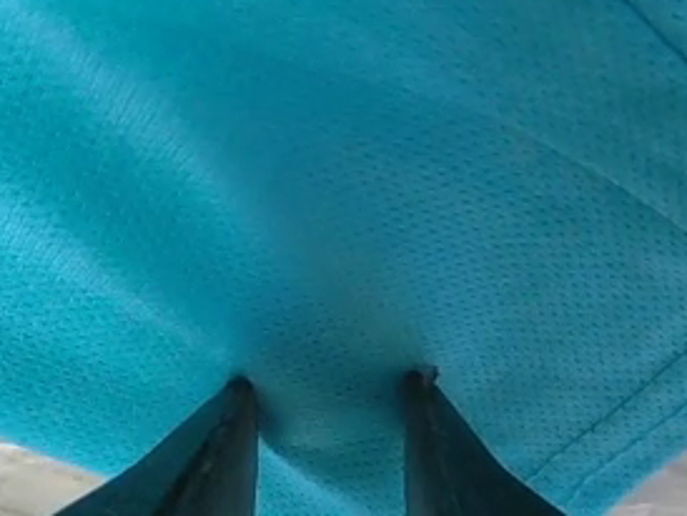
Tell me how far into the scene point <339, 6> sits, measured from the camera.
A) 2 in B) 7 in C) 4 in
C

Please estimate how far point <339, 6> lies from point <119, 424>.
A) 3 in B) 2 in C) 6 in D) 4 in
A

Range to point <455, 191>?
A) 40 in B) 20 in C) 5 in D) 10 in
C

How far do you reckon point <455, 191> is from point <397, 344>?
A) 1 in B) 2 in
A

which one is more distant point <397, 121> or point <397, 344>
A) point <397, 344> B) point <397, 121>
A

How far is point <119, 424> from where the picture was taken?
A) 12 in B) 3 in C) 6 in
C

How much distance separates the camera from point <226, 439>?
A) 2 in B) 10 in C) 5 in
C

